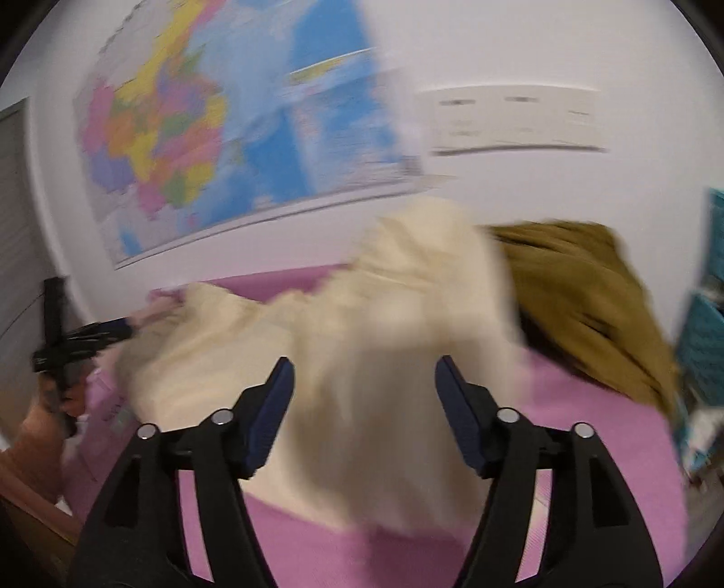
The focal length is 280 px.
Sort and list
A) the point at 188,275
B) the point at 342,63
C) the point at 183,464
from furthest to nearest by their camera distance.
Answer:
the point at 188,275, the point at 342,63, the point at 183,464

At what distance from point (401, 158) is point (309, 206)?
0.151 metres

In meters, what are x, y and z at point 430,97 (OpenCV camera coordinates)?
(0.073, -0.224, 0.240)

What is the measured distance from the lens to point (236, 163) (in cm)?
36.4

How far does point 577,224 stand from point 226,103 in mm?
516

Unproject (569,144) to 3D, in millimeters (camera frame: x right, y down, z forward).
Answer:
(233, -175, 211)

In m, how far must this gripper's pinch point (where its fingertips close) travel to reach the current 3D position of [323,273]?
0.315

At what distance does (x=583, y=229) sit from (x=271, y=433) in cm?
36.7

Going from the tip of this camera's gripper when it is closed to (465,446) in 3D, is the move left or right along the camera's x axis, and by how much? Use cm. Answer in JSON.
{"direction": "right", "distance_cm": 3.0}

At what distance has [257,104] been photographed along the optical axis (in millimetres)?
303

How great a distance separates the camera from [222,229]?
447 mm

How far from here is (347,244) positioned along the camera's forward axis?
1.337ft

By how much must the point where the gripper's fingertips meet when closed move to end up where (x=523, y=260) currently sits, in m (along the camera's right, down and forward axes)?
(0.139, -0.072, 0.085)

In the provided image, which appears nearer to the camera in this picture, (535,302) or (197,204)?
(535,302)

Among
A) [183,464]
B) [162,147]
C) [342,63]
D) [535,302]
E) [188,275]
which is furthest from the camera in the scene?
[188,275]

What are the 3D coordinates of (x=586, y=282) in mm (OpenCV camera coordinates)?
(165, -13, 156)

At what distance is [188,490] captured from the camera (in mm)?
183

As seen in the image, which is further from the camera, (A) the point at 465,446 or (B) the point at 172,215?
(B) the point at 172,215

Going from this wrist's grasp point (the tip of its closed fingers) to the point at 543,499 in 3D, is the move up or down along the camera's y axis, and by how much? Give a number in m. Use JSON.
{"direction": "down", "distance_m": 0.104}

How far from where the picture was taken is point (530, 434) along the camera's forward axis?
62 mm

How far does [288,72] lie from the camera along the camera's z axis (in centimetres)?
26.8

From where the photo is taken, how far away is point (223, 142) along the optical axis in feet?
1.138

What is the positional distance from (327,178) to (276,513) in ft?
1.255

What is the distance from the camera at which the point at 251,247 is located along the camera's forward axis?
0.457 m

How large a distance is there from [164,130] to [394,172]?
44.1 cm

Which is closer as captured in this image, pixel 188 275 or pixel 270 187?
pixel 270 187

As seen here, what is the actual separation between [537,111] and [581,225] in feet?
0.483
